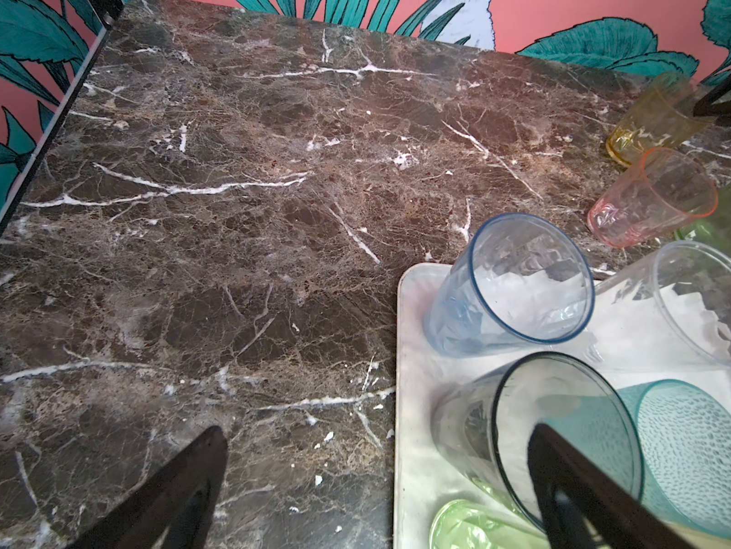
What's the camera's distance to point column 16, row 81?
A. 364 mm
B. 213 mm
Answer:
A
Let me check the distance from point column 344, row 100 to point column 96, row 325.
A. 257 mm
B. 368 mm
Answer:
B
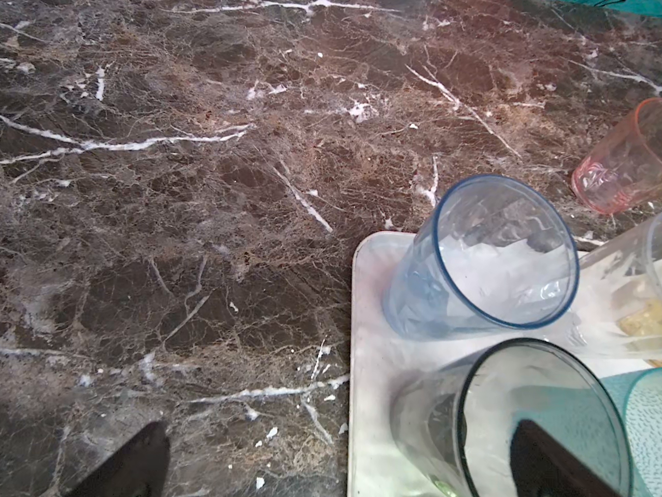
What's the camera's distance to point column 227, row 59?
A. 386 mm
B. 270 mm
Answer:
A
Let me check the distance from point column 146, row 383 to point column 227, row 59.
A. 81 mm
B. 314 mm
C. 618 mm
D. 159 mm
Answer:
B
